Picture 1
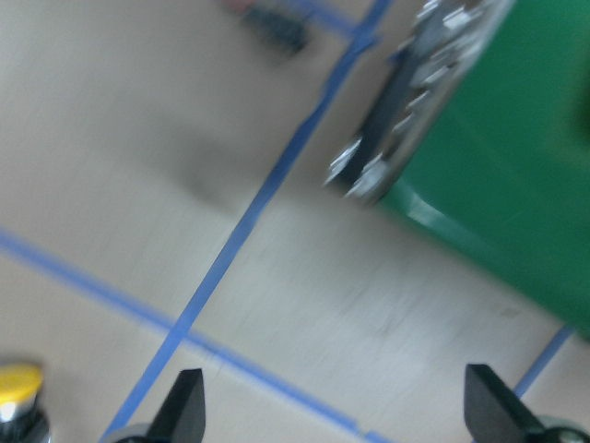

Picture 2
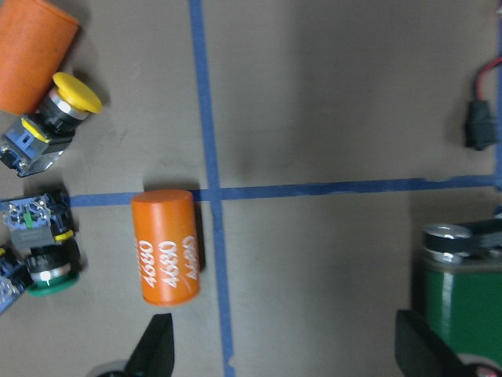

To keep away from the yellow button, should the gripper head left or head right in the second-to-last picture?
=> right
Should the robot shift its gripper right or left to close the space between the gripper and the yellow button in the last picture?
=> left
